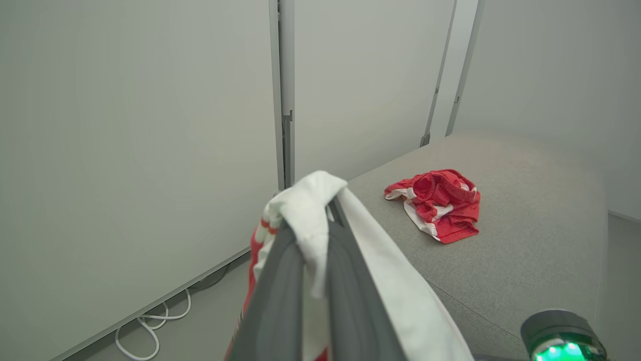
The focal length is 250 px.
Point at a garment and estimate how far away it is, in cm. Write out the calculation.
Location: (439, 193)
Edges: (409, 217), (479, 193)
Size in the image = √((479 - 409)² + (217 - 193)²) = 74 px
Physical size ≈ 13.8 cm
Depth = focal length · physical size / size in the image = 250 · 13.8 / 74 = 46.6 cm
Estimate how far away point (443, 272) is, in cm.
40.2
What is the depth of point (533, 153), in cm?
84.6
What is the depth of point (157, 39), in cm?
45.6
